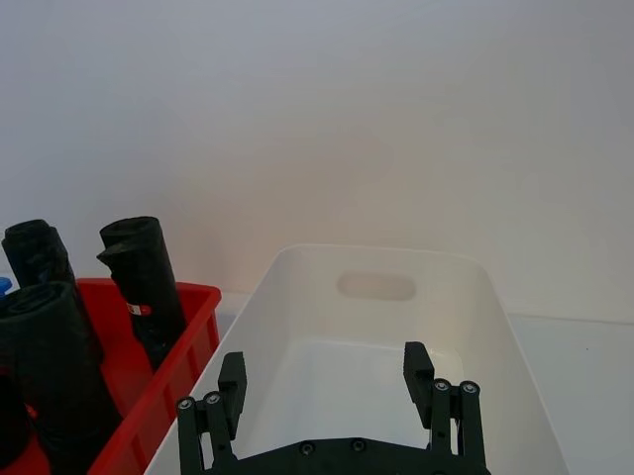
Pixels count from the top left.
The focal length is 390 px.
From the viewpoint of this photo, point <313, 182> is 0.434 m away.
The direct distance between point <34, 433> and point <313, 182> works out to 0.344 m.
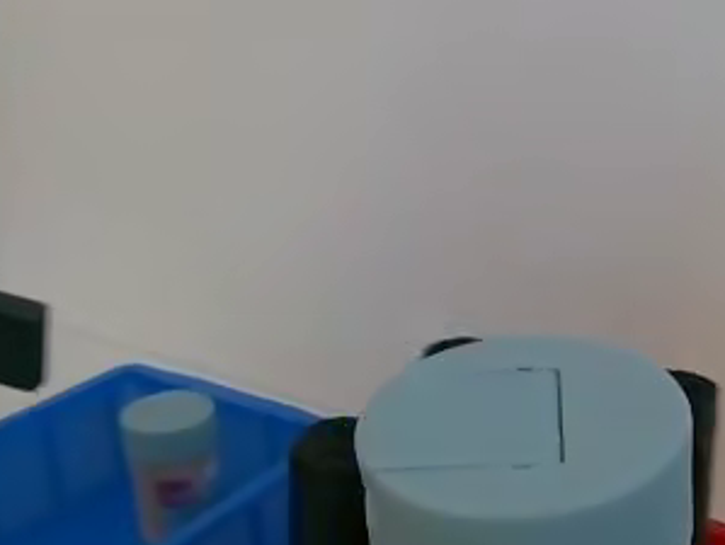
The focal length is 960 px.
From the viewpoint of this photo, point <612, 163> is 0.519 m away.
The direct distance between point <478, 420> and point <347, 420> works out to 0.235 m.
